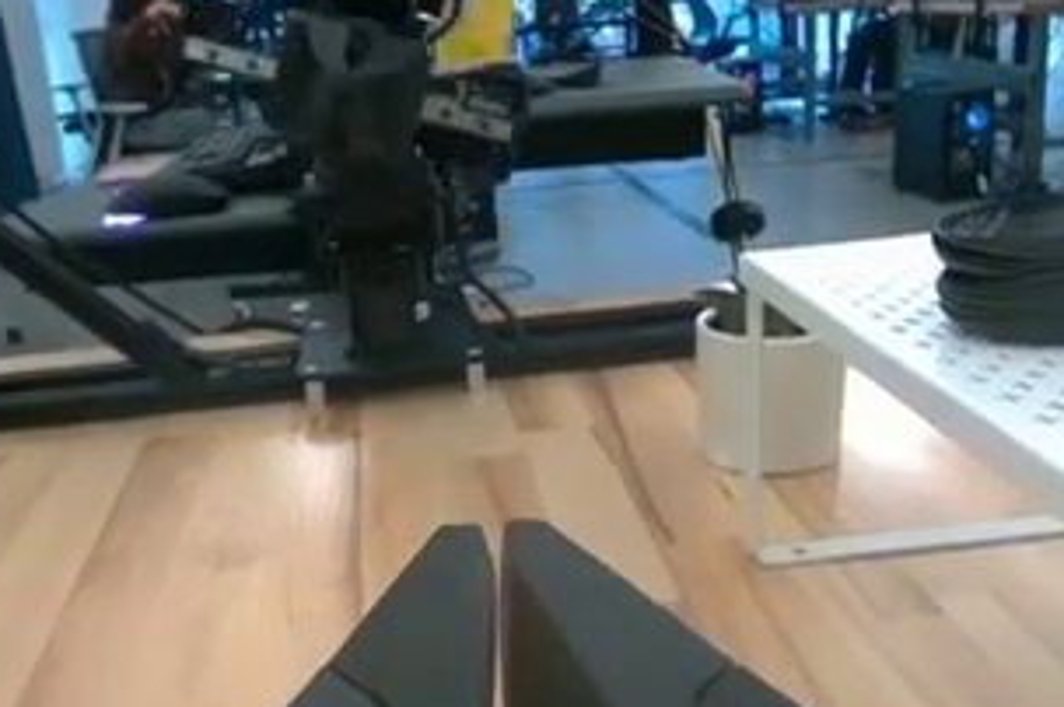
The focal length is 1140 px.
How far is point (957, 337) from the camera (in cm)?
34.5
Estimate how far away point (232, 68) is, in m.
0.585
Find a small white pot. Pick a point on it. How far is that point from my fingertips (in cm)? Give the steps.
Where the fingertips would meet: at (502, 573), depth ≈ 10.9 cm
Small white pot: at (799, 383), depth ≈ 56.5 cm
Forward = object depth - fingertip depth = 56.5 - 10.9 = 45.6 cm
Right of the fingertips ≈ 19.2 cm
Down from the fingertips ≈ -1.6 cm
Distance = √(forward² + right² + down²) = √(45.6² + 19.2² + (-1.6)²) = 49.5 cm
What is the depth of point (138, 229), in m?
1.088
